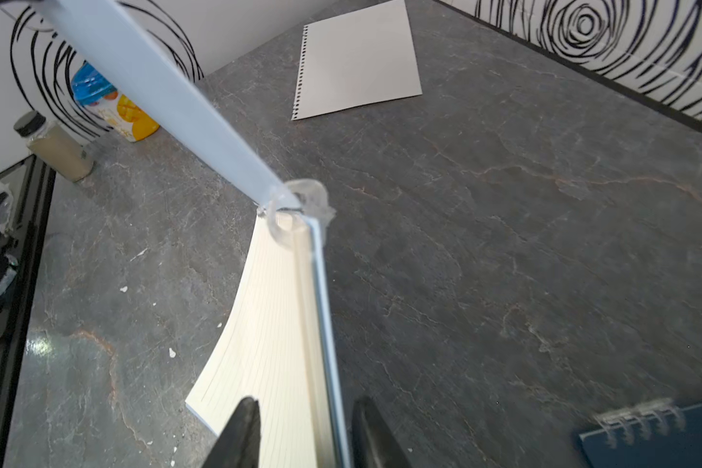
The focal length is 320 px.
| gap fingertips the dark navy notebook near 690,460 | 24.5cm. |
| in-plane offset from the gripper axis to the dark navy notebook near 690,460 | Right: 21.7cm / down: 10.4cm. |
